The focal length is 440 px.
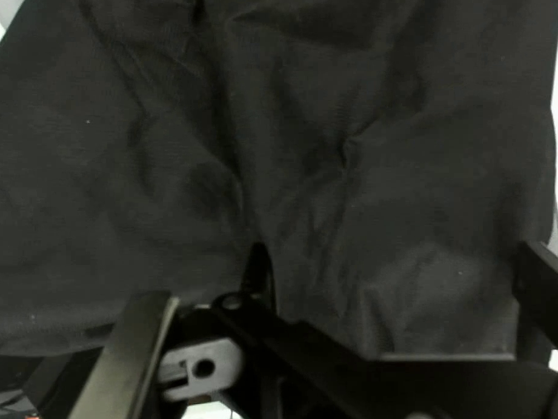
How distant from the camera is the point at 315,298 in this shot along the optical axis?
203mm

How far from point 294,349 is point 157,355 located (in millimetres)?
30

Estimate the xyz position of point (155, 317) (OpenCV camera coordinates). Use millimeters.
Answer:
(-29, 25, 108)

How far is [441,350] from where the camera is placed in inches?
7.26

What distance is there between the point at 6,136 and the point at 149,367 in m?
0.192

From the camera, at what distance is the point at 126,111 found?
23.3 centimetres

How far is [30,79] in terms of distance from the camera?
9.34 inches

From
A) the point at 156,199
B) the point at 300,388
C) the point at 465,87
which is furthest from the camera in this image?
the point at 156,199

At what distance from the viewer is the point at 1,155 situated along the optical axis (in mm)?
235

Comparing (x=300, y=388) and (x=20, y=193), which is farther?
(x=20, y=193)

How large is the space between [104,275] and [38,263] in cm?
3.5

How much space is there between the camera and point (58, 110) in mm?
236

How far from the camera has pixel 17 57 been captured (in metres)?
0.239

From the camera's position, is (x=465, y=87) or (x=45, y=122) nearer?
(x=465, y=87)

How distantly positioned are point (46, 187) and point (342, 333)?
0.163 meters

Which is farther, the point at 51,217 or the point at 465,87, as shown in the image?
the point at 51,217

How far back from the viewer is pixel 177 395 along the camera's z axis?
0.365 feet

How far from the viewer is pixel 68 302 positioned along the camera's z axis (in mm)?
231

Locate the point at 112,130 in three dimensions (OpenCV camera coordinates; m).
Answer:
(-0.084, -0.040, 0.233)

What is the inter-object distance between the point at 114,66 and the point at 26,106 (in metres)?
0.048

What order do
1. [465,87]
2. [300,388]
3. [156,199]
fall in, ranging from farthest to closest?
[156,199], [465,87], [300,388]

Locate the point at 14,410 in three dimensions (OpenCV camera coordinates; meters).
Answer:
(-0.555, 0.426, 0.991)

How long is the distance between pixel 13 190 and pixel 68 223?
31mm
